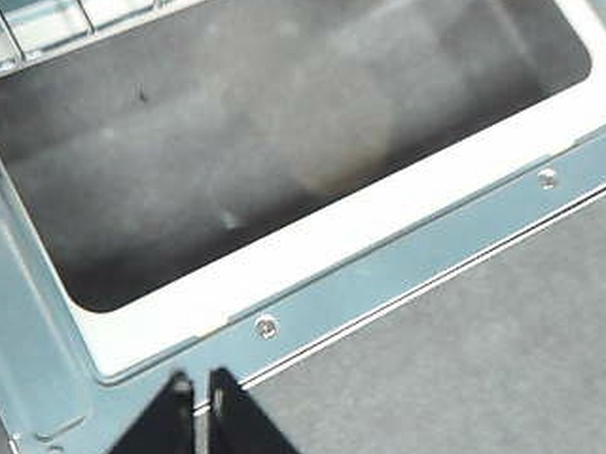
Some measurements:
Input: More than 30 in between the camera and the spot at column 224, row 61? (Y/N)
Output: N.
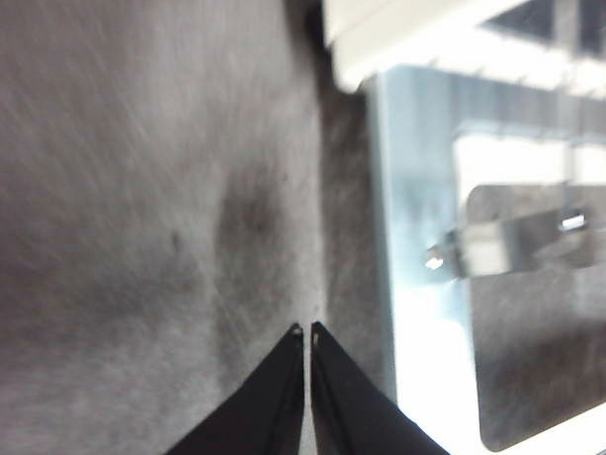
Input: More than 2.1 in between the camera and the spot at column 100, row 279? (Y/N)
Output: Y.
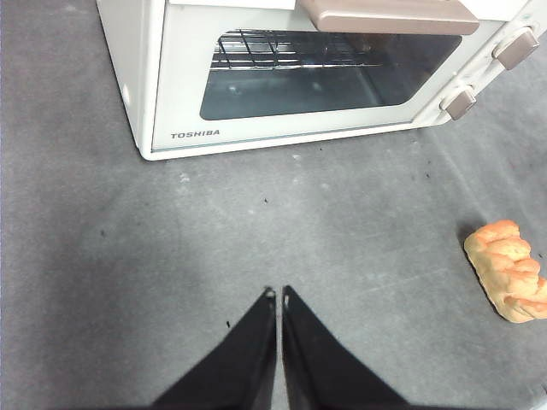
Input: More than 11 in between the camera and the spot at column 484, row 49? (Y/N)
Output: Y.
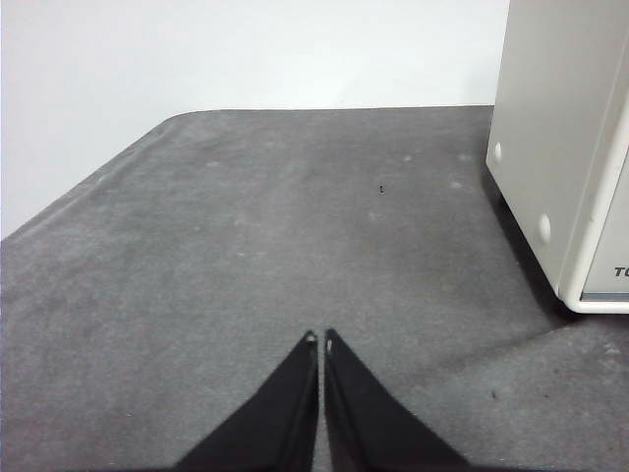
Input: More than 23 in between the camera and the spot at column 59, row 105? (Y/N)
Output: Y.
